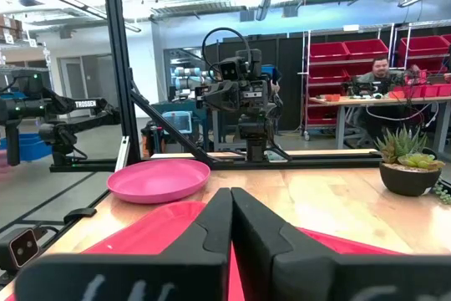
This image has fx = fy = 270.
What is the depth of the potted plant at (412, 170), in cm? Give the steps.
True span ≈ 13.7 cm
Endpoints: (387, 134), (426, 191)
Span in pixels = √((426 − 387)² + (191 − 134)²) = 69 px
Distance = focal length × true span ÷ span in pixels = 270 × 13.7 ÷ 69 = 53.6 cm
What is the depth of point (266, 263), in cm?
6.2
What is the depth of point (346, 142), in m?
3.485
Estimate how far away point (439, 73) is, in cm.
326.0
